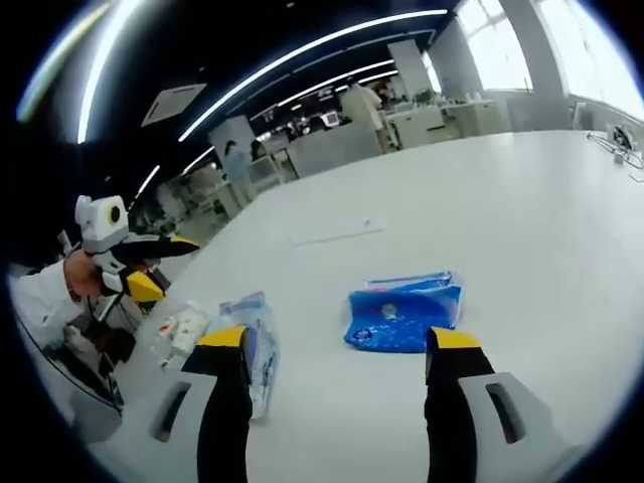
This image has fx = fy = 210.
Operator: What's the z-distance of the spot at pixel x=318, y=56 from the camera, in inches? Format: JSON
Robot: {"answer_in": 145.6}
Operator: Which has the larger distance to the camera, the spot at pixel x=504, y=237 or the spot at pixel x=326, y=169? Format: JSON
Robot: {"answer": "spot at pixel x=326, y=169"}
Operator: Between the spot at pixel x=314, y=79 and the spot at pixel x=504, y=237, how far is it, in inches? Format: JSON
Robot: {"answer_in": 219.0}
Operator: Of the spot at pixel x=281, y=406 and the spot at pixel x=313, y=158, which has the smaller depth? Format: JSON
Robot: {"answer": "spot at pixel x=281, y=406"}
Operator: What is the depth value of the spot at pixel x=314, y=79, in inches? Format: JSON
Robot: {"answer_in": 166.6}
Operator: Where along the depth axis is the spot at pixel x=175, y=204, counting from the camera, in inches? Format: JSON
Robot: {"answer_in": 173.4}
